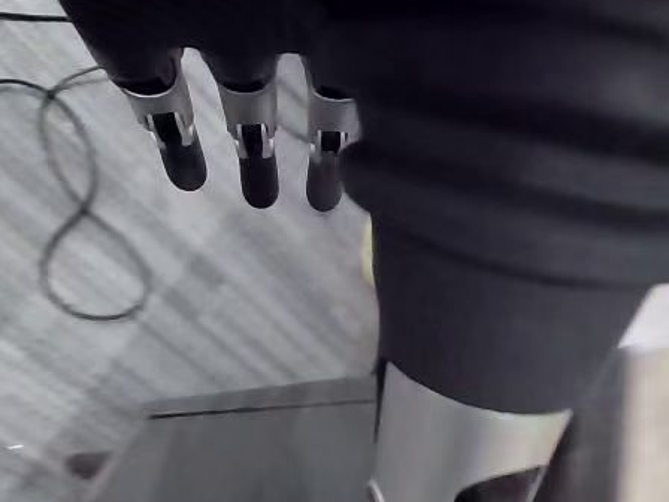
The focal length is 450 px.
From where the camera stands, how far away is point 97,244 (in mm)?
642

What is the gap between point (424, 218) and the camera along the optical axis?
6.1cm

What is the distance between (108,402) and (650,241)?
685 mm

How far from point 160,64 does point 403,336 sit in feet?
0.315

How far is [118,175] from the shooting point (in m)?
0.681

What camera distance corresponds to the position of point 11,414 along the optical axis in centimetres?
53.7

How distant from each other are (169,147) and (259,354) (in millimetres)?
657

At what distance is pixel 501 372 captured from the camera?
0.063m

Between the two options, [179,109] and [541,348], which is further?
[179,109]

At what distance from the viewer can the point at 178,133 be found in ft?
0.531

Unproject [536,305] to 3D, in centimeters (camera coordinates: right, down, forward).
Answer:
(2.7, 0.7, 6.0)

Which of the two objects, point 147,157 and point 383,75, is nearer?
point 383,75

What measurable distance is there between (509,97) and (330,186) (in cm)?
13.9

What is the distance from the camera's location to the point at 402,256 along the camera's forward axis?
0.221 ft

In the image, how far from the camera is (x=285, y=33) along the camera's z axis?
73mm

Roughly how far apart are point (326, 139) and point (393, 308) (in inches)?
4.26

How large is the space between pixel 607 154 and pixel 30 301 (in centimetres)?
67.1

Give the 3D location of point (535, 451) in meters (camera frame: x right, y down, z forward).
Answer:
(0.032, 0.032, 0.070)

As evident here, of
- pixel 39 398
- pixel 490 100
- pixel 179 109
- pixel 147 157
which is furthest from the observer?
pixel 147 157

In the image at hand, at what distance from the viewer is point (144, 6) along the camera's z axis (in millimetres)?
77

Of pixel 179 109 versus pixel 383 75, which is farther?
pixel 179 109

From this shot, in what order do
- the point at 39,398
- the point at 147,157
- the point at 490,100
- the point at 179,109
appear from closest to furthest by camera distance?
1. the point at 490,100
2. the point at 179,109
3. the point at 39,398
4. the point at 147,157

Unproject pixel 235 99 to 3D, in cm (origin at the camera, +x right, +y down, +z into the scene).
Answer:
(-3.1, -4.8, 14.6)
